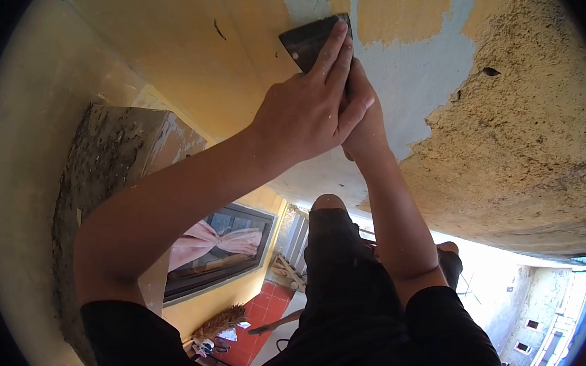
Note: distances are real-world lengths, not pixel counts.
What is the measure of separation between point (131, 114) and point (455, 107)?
478mm

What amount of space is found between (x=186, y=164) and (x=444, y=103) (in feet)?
1.100

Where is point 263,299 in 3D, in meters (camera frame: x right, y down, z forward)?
(-0.356, 1.417, 2.248)

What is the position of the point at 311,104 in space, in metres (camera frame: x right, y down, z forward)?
(0.017, -0.071, 0.181)

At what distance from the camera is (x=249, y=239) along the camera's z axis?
188.6cm

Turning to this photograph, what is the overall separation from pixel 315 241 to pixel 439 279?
0.390m

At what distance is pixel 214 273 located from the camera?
1.282m

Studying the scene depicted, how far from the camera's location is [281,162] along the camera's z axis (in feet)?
0.630

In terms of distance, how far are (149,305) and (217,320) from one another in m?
1.188

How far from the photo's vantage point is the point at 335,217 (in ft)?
1.962

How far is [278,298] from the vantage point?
225.1cm

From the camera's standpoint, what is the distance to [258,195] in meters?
1.479

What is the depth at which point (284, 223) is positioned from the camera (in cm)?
242.2

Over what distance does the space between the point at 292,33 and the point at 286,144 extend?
0.454 feet

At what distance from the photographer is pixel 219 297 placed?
1.199m

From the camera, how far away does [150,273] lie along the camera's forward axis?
23.6cm

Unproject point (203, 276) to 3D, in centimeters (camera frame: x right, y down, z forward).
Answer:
(-56.7, 58.4, 113.6)
